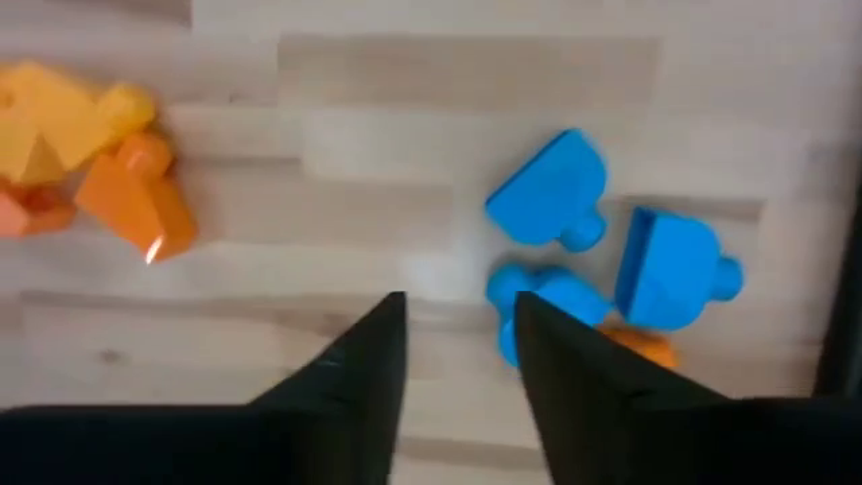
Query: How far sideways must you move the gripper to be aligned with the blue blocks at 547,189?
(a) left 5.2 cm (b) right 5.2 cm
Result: (b) right 5.2 cm
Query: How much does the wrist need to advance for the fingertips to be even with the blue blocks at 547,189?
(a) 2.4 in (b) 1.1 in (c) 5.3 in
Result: (c) 5.3 in
